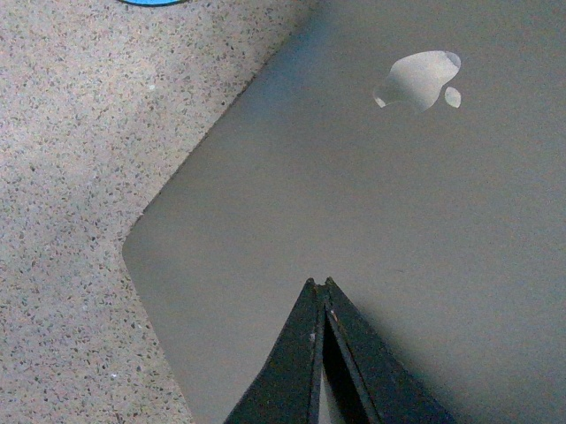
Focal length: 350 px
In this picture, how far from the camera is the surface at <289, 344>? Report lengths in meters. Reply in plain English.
From the lens, the surface at <289, 344> is about 0.07 meters away.
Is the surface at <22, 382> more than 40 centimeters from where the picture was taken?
No
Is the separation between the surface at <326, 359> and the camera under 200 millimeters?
Yes
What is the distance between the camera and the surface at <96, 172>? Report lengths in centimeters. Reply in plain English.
From the lens, the surface at <96, 172> is about 22 centimeters away.
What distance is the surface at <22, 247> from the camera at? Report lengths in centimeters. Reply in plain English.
In this image, the depth of the surface at <22, 247> is roughly 22 centimeters.
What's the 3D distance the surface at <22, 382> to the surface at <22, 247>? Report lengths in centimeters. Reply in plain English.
As the crow flies, the surface at <22, 382> to the surface at <22, 247> is 8 centimeters.
